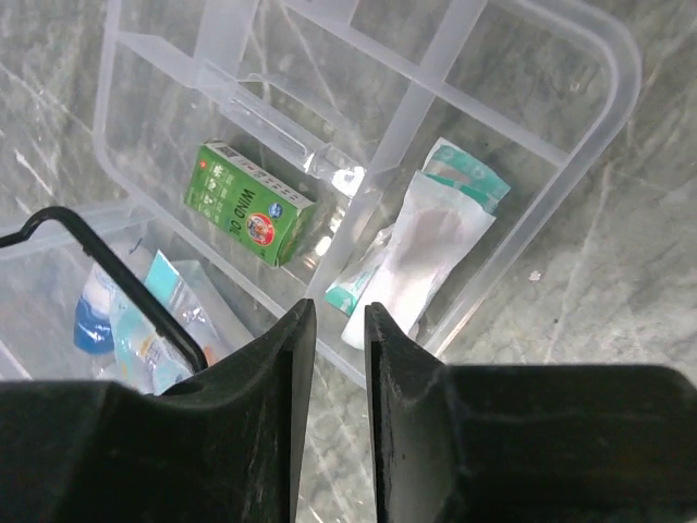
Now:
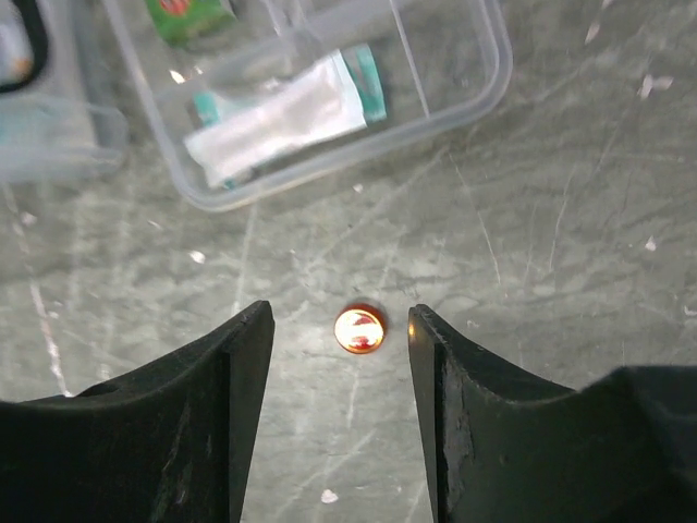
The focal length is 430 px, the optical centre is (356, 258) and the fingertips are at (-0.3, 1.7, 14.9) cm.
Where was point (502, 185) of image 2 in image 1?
out of view
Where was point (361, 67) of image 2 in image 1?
[448, 163]
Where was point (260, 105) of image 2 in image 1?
[381, 264]
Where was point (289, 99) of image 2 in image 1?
[402, 246]
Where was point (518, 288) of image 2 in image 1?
out of view
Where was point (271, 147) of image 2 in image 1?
[420, 296]
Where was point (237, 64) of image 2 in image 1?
[342, 238]
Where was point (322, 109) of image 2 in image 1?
[439, 233]
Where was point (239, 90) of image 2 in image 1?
[358, 263]
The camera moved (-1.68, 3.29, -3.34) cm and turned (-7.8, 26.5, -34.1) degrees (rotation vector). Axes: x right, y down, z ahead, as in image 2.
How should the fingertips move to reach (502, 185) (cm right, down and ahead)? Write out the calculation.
In image 1: out of view, so can't triangulate
Estimated depth ≈ 19.5 cm
Right of the camera = (x - centre x) × depth / focal length = (502 - 356) × 19.5 / 430 = 6.6 cm
Down from the camera = (y - centre y) × depth / focal length = (185 - 258) × 19.5 / 430 = -3.3 cm
From the fingertips = (right, down, depth) - fingertips = (6.6, -3.3, 19.5) - (-0.3, 1.7, 14.9) = (6.9, -5.0, 4.6) cm
Between the fingers? no
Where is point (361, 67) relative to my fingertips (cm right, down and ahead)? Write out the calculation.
In image 1: (448, 163)
Lens distortion: small
Without the rotation = (448, 163) rotated by (7.8, -26.5, 34.1) degrees = (313, 116)
Disparity in y = 116 - 67 = 49 px
Pixels from centre = 116 - 258 = -142 px
Depth = (focal length × move down - pixels from centre × move ahead) / disparity = (430 × 3.29 - (-142) × (-3.34)) / 49 = (1414.7 - 474.28) / 49 = 940.42 / 49 = 19.2 cm
Right of the camera = (x - centre x) × depth / focal length = (361 - 356) × 19.2 / 430 = 0.2 cm
Down from the camera = (y - centre y) × depth / focal length = (67 - 258) × 19.2 / 430 = -8.5 cm
From the fingertips = (right, down, depth) - fingertips = (0.2, -8.5, 19.2) - (-0.3, 1.7, 14.9) = (0.5, -10.2, 4.3) cm
Between the fingers? no
